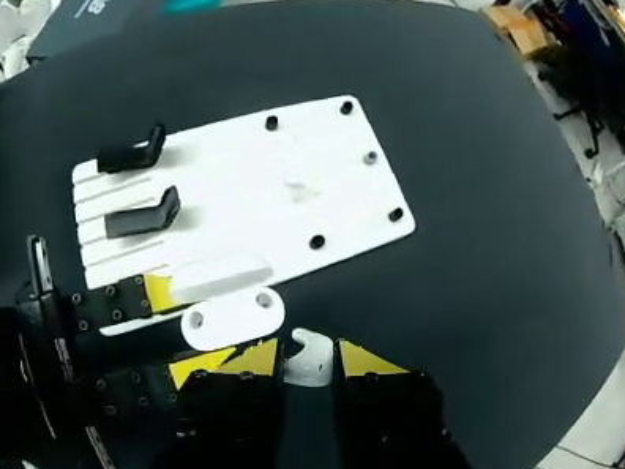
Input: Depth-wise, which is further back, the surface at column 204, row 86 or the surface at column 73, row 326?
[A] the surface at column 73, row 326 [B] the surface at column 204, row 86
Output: B
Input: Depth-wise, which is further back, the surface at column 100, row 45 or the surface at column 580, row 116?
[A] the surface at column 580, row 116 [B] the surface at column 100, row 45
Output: A
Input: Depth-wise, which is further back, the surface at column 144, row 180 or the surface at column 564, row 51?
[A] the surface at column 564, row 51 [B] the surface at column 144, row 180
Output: A
